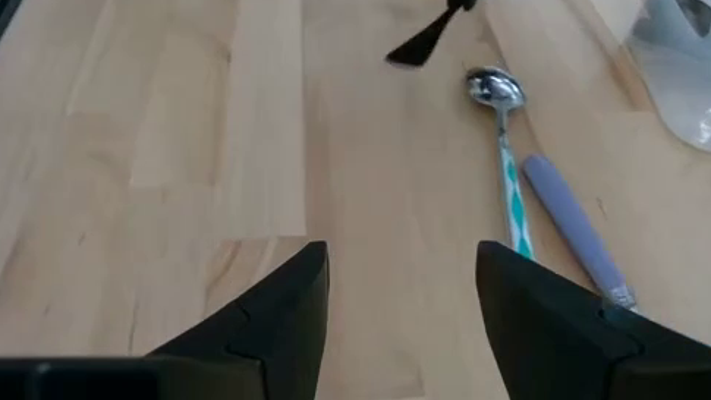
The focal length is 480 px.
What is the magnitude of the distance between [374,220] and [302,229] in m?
0.04

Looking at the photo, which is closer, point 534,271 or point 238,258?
point 534,271

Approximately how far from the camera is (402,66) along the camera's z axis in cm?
31.2

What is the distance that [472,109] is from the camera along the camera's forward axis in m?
0.29

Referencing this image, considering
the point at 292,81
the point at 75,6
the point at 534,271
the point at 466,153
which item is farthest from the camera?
the point at 75,6

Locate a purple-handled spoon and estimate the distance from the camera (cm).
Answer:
(573, 241), 23.7 cm

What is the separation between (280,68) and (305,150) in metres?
0.07

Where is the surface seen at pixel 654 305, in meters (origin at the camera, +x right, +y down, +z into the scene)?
(0.143, 0.050, 0.224)

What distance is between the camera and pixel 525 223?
24.5cm

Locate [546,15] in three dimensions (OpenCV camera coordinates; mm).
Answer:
(146, -142, 353)

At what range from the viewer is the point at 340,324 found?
0.21 meters

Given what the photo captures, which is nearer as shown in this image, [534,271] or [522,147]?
[534,271]

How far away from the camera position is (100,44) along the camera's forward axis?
1.020 ft

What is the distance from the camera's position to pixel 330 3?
347mm

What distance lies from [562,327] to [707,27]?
1.086 ft

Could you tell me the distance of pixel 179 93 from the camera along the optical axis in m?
0.29

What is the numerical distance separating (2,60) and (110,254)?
0.17 metres

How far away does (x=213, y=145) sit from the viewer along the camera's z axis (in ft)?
0.87
